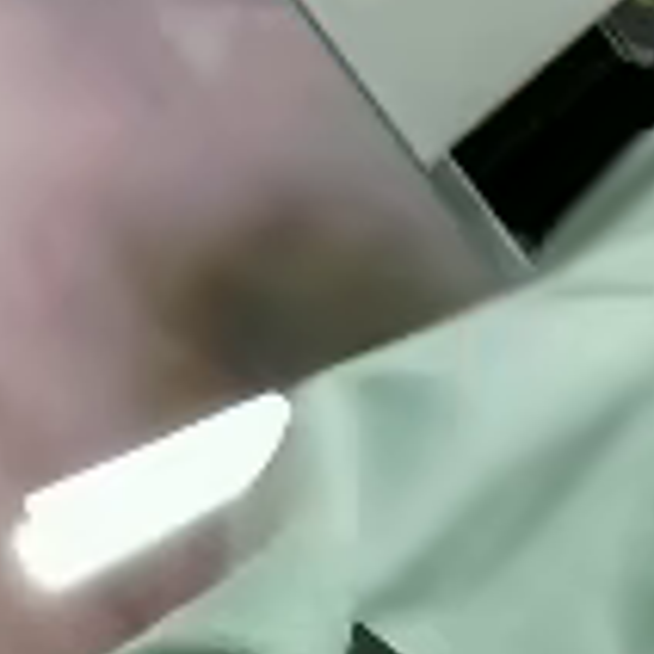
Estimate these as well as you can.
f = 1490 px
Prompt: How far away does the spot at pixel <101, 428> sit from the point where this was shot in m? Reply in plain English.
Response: I'd estimate 0.728 meters.

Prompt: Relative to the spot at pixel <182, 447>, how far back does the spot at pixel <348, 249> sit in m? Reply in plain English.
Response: Something like 0.243 meters.

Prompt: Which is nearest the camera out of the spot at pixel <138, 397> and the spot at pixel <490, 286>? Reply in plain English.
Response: The spot at pixel <138, 397> sits closer.

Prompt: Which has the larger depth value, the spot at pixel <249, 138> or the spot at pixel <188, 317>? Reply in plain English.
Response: Farther: the spot at pixel <249, 138>

